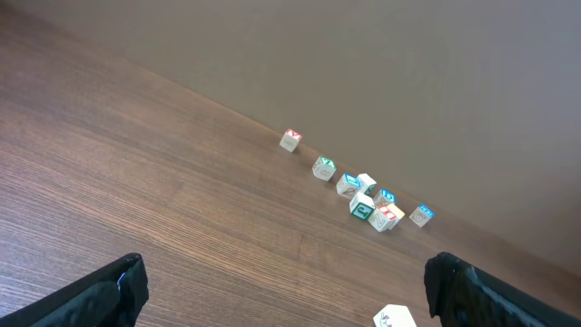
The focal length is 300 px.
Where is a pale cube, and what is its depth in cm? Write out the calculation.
Location: (348, 184)
Endpoints: (341, 196), (354, 176)
Apparent size = √((354 − 341)² + (196 − 176)²) = 24 px
Physical size ≈ 4.3 cm
Distance = focal length × physical size / apparent size = 300 × 4.3 / 24 = 53.8 cm
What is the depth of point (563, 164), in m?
0.632
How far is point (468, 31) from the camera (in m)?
0.516
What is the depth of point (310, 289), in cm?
32.1
